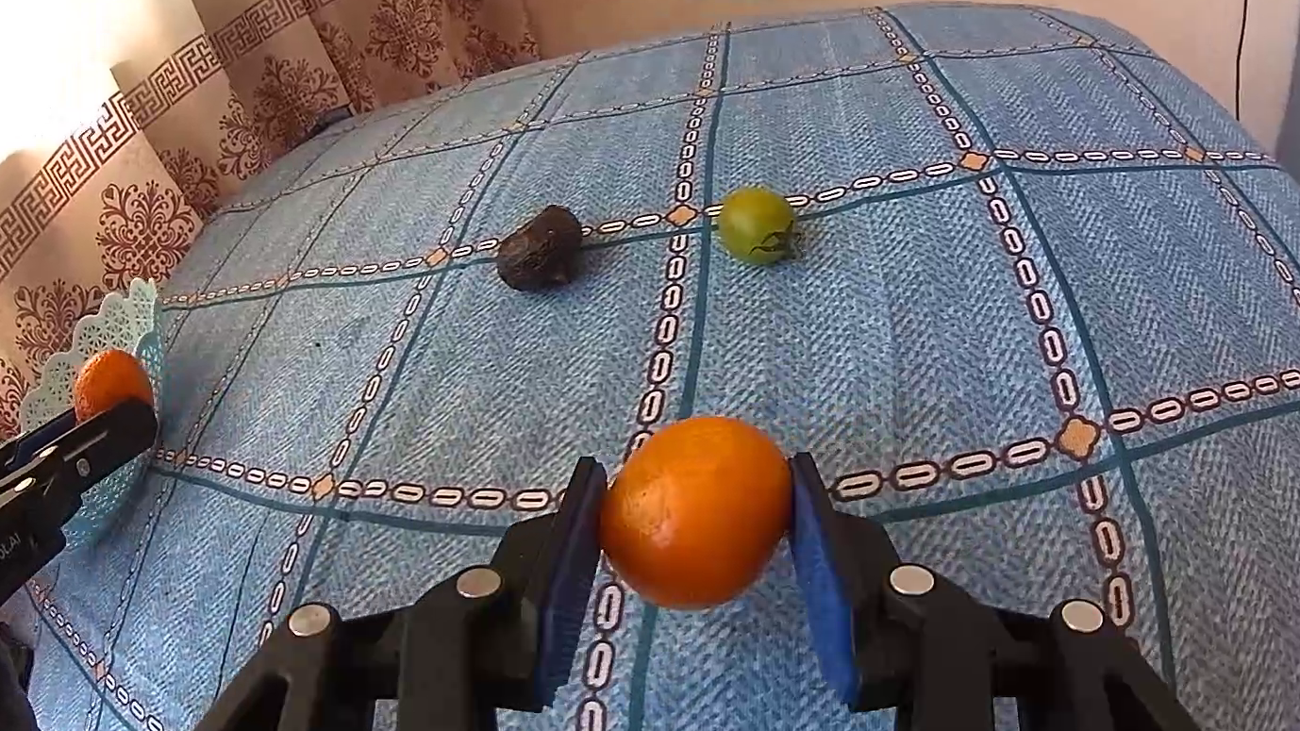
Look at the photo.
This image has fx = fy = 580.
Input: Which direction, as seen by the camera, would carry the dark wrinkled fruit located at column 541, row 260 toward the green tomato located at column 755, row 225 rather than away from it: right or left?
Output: right
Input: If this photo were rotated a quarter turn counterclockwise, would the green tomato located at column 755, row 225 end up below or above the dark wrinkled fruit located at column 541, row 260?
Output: above
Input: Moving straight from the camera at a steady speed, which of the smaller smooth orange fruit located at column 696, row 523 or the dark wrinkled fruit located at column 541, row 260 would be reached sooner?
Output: the smaller smooth orange fruit
